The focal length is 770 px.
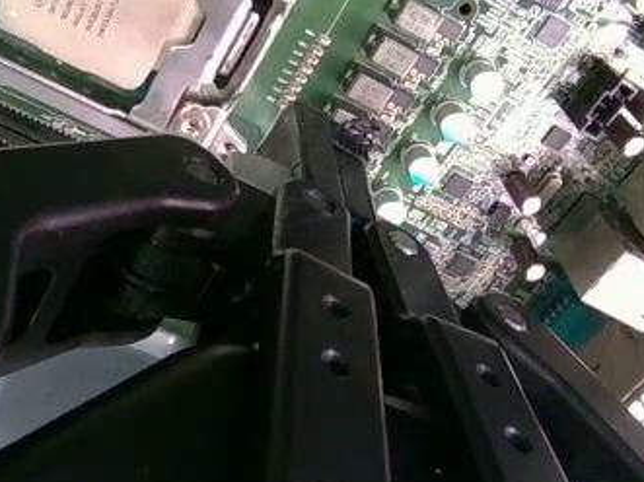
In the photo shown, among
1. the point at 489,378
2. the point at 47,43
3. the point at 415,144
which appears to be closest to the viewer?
the point at 489,378

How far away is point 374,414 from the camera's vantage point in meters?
0.079

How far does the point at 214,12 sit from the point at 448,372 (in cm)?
11.0

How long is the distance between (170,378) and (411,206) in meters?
0.140

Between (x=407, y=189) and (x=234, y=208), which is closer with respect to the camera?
(x=234, y=208)

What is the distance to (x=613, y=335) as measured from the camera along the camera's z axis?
8.60 inches

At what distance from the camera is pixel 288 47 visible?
18.6 centimetres

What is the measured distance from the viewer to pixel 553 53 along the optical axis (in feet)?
0.628

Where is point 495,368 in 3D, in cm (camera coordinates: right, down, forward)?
(2.2, 1.6, 10.1)

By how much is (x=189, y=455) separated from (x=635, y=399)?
0.534 feet

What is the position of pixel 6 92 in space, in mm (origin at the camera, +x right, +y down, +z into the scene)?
(-80, -38, 187)

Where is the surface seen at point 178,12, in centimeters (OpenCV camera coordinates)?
(-3.3, -5.2, 17.2)

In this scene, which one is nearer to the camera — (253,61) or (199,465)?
(199,465)

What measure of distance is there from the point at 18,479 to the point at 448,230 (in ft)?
0.554

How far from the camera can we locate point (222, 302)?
0.111 m

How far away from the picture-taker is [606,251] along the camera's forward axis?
19.7 cm

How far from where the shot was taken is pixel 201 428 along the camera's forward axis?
7.7 cm

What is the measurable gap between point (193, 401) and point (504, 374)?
42 millimetres

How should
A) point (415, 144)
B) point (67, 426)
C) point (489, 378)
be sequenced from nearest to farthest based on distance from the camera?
point (67, 426) < point (489, 378) < point (415, 144)

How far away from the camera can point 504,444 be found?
8.6 centimetres

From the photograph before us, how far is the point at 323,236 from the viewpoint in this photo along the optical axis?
0.373 ft

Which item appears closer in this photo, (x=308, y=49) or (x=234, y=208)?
(x=234, y=208)
